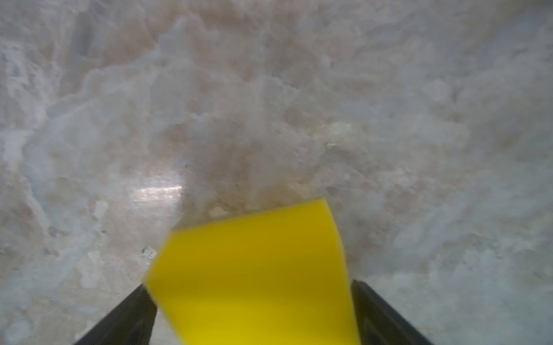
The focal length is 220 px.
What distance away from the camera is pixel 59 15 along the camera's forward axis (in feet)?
0.198

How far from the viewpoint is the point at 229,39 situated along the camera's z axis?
2.61 inches

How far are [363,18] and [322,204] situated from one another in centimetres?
6.1

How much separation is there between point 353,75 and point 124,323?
10.7cm

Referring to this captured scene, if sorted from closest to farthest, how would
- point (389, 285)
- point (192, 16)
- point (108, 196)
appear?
point (192, 16), point (108, 196), point (389, 285)

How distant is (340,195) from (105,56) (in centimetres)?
9.7

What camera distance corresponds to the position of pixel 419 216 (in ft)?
0.315

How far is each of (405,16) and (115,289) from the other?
168 millimetres

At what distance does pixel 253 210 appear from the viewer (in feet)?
0.304

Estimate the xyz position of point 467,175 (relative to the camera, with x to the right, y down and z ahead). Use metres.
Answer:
(0.070, 0.001, 0.089)

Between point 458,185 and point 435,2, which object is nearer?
point 435,2

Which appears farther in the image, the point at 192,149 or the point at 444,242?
the point at 444,242

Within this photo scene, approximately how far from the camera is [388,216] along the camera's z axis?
9.6cm

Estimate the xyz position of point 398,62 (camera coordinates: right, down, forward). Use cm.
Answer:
(3.7, -3.2, 7.2)

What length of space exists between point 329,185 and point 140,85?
3.05 inches

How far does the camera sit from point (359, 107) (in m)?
0.077

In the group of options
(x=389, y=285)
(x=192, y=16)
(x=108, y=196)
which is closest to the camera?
(x=192, y=16)

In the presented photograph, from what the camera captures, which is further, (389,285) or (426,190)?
(389,285)

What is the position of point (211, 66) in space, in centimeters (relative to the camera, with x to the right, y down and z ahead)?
(-2.2, -3.3, 6.9)

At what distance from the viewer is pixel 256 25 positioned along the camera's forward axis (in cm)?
6.5

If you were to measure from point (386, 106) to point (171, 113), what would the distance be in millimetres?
75

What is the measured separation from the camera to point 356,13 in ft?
0.216

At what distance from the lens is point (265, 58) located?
6.9cm
